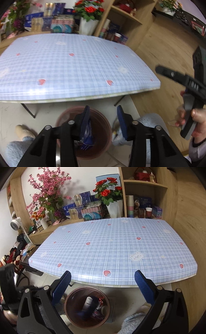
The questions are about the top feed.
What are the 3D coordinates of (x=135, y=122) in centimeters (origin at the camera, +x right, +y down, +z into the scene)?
(3.5, 4.0, 7.4)

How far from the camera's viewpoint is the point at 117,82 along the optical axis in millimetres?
340

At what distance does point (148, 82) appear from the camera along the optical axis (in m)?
0.466

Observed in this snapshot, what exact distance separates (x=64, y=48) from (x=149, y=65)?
2.655 feet

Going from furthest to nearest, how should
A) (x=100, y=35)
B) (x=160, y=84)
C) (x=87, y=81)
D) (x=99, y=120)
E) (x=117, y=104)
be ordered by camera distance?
1. (x=117, y=104)
2. (x=100, y=35)
3. (x=160, y=84)
4. (x=99, y=120)
5. (x=87, y=81)

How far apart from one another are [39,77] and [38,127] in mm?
523

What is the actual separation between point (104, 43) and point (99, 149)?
29.55 inches

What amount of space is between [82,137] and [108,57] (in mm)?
454

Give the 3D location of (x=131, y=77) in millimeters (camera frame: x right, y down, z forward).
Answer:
(152, -34, 416)

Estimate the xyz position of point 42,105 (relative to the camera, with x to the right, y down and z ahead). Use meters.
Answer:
(-0.548, 0.192, 0.565)

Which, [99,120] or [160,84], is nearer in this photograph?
[99,120]

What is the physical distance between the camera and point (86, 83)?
0.913 feet

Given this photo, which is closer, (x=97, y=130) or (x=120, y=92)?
(x=120, y=92)

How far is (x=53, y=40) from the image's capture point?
0.402 meters

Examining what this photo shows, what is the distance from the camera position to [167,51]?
563 mm

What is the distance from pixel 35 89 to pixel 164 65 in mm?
923

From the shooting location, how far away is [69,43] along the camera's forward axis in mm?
435

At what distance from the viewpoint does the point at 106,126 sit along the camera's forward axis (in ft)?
1.196

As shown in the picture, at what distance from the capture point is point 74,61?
330 mm

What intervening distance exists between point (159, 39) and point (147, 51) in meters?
0.212

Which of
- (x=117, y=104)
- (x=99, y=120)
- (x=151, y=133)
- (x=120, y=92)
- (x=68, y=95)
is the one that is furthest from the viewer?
(x=117, y=104)

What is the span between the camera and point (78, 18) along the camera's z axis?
0.626 meters
